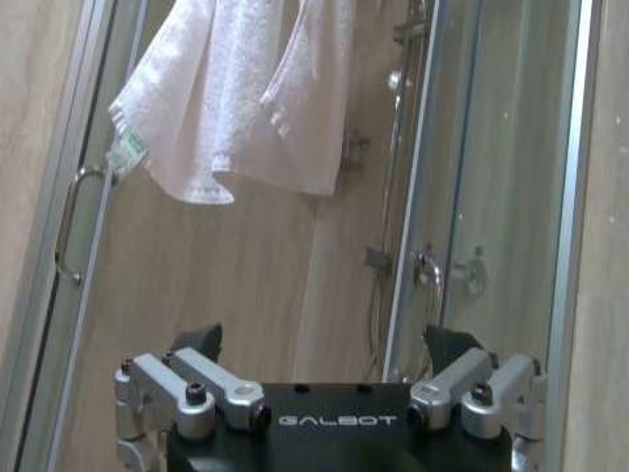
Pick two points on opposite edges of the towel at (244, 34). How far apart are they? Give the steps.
Physical size ≈ 25.0 cm
Endpoints: (163, 23), (352, 49)
Size in pixels = √((352 - 163)² + (49 - 23)²) = 191 px
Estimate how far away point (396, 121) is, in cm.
134.7
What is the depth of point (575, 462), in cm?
76.2
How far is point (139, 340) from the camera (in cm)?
122.4
